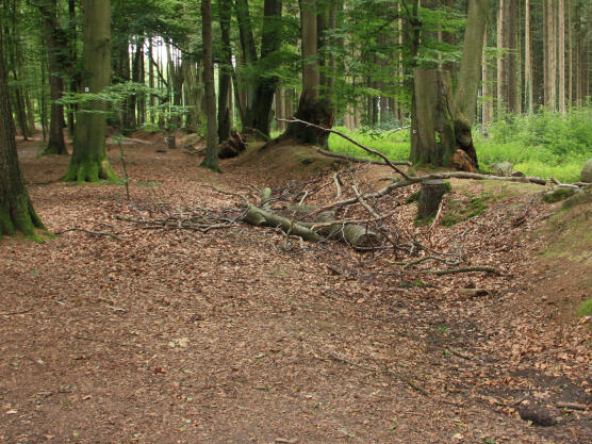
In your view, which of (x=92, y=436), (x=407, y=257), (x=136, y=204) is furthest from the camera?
(x=136, y=204)

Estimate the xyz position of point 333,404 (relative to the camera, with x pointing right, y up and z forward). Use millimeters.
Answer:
(288, -1352, 4738)

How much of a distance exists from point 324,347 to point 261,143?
634 inches

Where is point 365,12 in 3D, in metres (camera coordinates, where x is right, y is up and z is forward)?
(1.70, 5.10, 14.98)

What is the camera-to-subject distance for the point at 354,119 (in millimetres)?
32775

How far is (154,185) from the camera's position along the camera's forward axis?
44.8ft

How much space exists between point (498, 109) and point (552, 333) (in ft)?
57.9

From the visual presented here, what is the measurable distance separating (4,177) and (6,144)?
40 cm

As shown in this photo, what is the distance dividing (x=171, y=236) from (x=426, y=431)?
5678 mm

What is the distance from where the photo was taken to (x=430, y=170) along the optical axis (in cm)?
1159

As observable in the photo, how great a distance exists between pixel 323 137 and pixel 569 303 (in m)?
12.6

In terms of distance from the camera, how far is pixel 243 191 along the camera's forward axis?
14.3 m

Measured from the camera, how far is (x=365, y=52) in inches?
653

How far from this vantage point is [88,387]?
4807 millimetres

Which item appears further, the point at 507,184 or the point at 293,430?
the point at 507,184

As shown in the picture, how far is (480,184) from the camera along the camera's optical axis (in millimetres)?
10677

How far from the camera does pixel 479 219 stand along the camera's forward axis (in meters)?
9.66

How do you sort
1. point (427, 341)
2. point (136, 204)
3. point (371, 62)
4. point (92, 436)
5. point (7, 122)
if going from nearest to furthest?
point (92, 436), point (427, 341), point (7, 122), point (136, 204), point (371, 62)

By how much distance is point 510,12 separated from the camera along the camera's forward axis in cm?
1912

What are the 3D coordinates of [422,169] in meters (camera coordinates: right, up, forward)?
(2.40, 0.99, 11.76)

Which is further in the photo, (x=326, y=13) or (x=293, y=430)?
(x=326, y=13)

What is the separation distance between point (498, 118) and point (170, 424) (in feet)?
64.0

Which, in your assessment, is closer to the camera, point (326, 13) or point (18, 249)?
point (18, 249)
